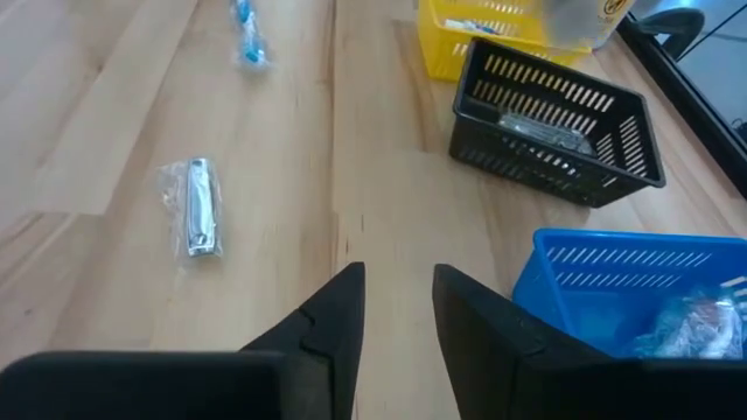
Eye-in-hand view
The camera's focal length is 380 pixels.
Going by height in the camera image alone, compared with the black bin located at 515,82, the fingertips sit lower.
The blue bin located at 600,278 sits 7.7 in from the gripper's fingertips.
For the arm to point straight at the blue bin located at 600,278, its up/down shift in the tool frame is 2.8 in down.
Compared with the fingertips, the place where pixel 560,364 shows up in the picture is lower.
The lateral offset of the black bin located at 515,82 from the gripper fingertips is 4.7 in right.
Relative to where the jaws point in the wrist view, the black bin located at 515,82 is 1.8 in up.
